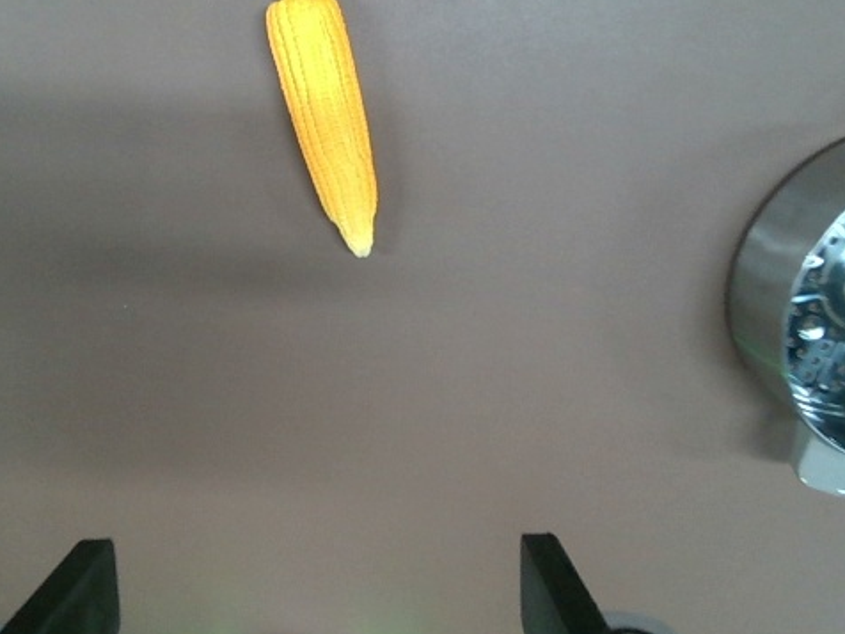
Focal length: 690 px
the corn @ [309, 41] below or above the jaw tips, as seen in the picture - above
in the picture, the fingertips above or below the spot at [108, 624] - above
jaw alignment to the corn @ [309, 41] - 2.3 centimetres to the left; 18.8 centimetres up
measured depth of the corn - 43.8 centimetres
